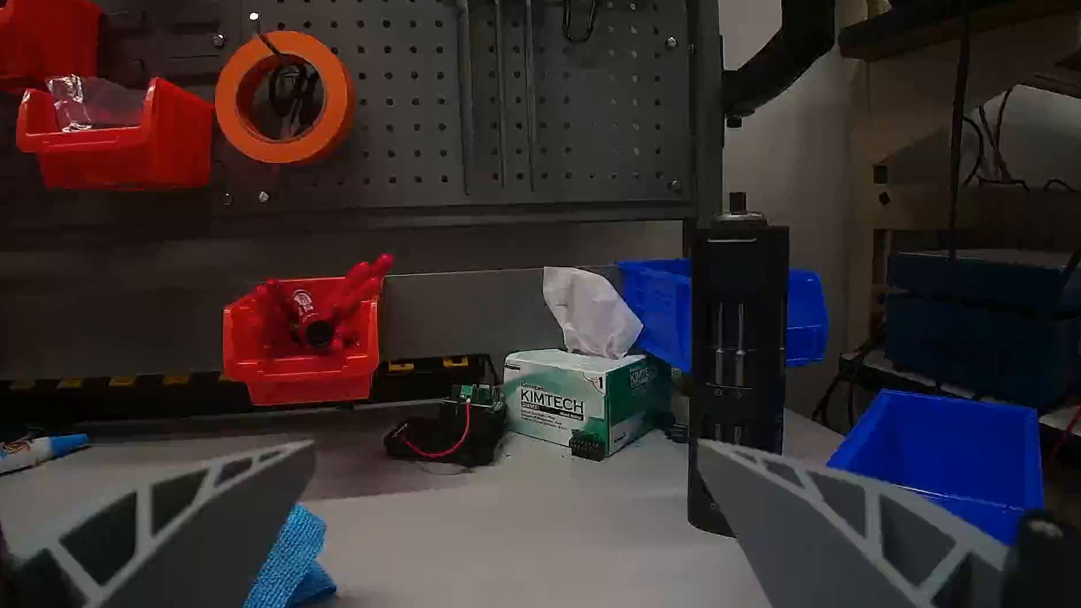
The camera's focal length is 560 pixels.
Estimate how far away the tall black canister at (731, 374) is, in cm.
33.2
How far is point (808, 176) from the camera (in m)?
0.750
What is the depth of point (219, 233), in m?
0.527
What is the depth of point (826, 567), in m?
0.073
